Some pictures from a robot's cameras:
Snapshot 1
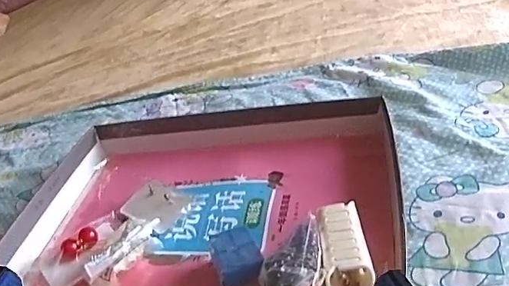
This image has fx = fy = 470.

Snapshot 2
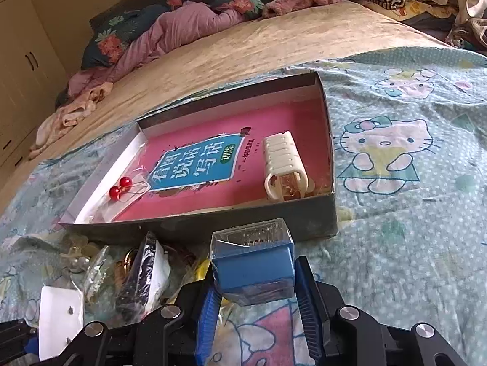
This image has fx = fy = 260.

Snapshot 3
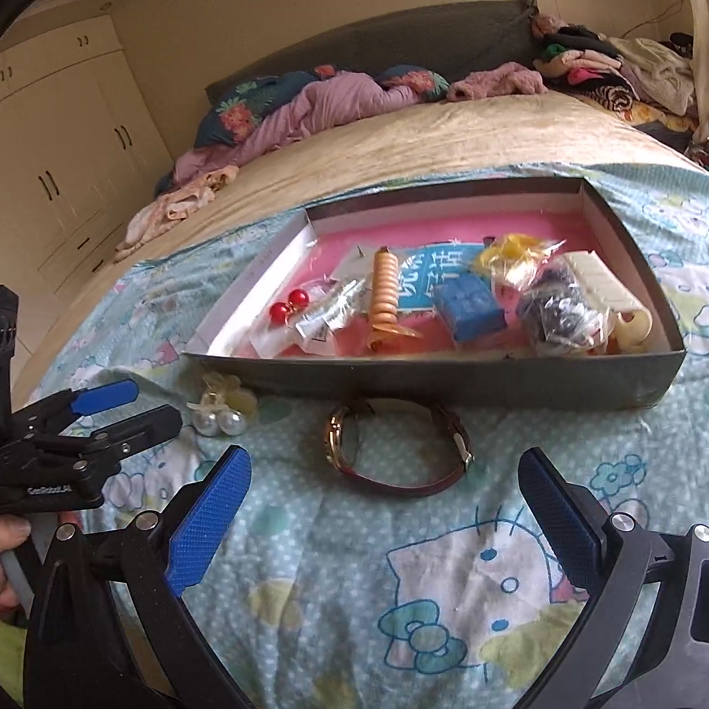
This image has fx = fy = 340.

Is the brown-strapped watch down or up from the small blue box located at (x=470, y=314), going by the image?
down
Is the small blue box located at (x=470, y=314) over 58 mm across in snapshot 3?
no
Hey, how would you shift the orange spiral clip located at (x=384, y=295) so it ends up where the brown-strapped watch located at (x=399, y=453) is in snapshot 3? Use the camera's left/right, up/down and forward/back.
7 mm to the right / 89 mm down / 41 mm back
